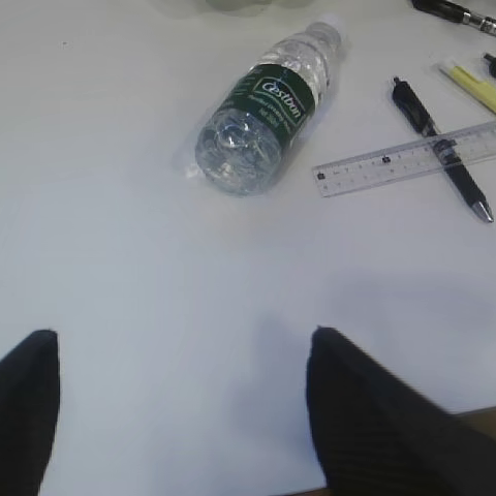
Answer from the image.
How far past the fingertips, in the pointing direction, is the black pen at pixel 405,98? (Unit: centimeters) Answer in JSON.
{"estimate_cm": 33.1}
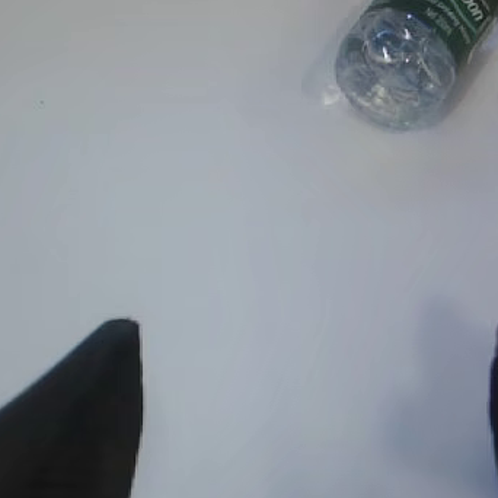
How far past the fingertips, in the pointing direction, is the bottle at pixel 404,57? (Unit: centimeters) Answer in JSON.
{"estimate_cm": 25.3}
